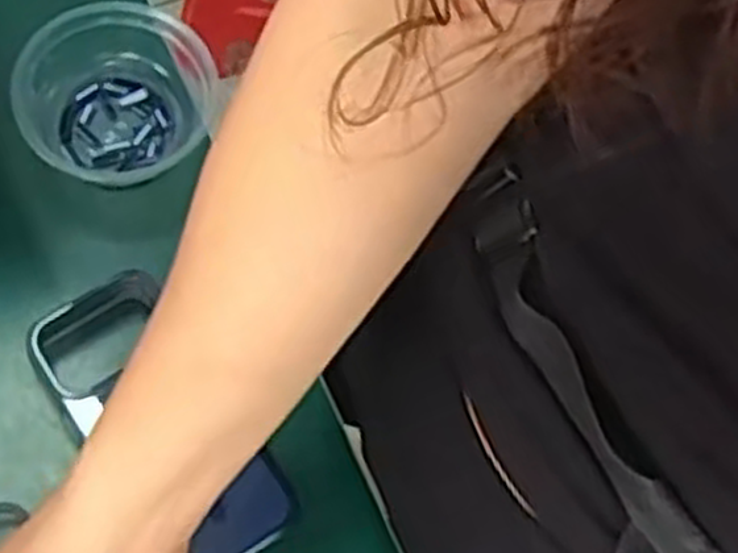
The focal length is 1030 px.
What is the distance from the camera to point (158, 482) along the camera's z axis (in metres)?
0.36

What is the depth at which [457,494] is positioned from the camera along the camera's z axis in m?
0.56

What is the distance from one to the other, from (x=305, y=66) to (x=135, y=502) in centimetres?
16.3

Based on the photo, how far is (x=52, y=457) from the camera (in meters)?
0.51

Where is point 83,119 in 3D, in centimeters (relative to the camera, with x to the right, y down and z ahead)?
(-17.2, -9.4, 59.4)

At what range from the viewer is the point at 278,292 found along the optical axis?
33.1 centimetres

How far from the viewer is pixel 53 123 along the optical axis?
565 millimetres

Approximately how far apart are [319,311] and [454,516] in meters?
0.25

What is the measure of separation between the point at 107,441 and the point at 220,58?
117.0cm

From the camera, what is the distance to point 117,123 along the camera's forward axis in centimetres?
59.5

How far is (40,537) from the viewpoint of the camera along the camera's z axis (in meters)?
0.37

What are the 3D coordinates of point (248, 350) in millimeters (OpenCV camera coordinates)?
(-41, 24, 339)

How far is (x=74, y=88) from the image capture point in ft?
1.92

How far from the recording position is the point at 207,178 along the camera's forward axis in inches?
12.99

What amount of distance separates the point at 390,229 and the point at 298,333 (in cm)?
4.6

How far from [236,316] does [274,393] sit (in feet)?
0.12

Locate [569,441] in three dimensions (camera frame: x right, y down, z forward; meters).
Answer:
(0.060, 0.051, 0.351)
